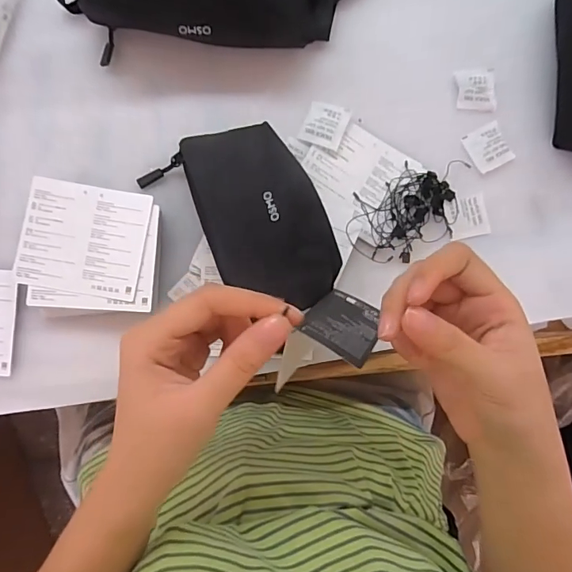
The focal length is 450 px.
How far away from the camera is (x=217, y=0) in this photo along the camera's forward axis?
37.3 centimetres

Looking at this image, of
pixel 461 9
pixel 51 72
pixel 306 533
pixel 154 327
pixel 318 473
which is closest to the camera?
pixel 154 327

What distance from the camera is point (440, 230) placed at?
423 mm

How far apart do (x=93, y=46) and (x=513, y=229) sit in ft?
1.42

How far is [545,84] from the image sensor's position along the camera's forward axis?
431mm

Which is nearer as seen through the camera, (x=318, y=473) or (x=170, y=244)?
(x=318, y=473)

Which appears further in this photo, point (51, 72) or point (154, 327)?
point (51, 72)

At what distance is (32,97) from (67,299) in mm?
188

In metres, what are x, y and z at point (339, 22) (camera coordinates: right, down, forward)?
(0.052, -0.255, 0.438)

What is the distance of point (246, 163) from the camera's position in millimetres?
375

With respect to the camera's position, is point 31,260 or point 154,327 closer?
point 154,327

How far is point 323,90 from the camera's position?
433mm

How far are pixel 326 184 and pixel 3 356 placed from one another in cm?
31.8

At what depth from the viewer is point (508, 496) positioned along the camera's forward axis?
10.59 inches

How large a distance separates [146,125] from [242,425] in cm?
28.3

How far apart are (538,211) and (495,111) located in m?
0.11

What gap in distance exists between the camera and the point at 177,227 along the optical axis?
0.41m

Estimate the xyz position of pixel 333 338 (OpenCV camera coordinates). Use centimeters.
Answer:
(3.0, 3.3, 28.5)

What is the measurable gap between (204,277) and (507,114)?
1.085 feet

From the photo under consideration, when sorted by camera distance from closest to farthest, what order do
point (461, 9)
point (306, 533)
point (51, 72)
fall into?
point (306, 533) < point (51, 72) < point (461, 9)

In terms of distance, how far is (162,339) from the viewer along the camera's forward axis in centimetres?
21.3

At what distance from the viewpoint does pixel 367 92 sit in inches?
17.09

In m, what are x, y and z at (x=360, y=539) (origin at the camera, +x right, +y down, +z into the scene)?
(0.046, 0.157, 0.280)
